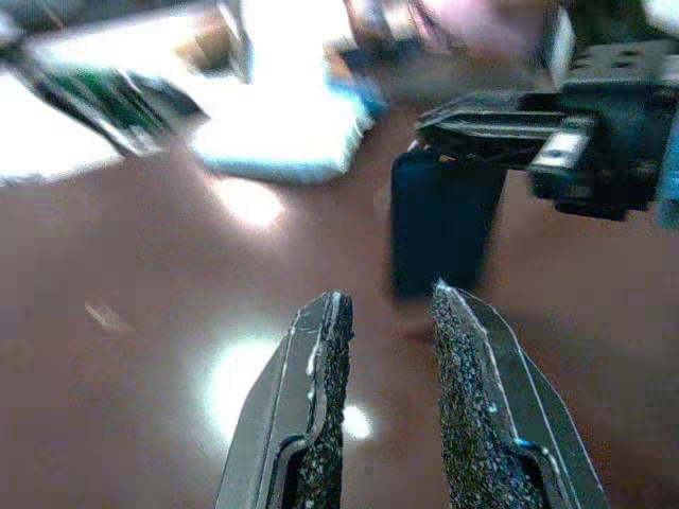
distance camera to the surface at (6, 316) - 0.33 m
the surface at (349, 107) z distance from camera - 0.42 m
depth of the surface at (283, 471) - 0.06 m
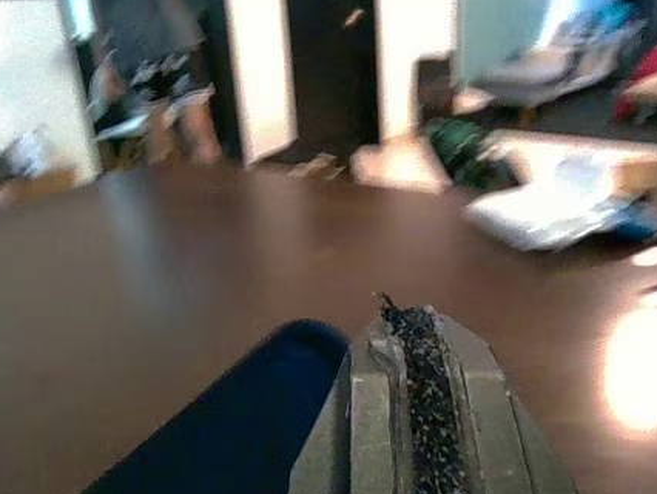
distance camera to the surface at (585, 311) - 0.45 m
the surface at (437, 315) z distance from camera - 0.10 m
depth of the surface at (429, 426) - 0.08 m
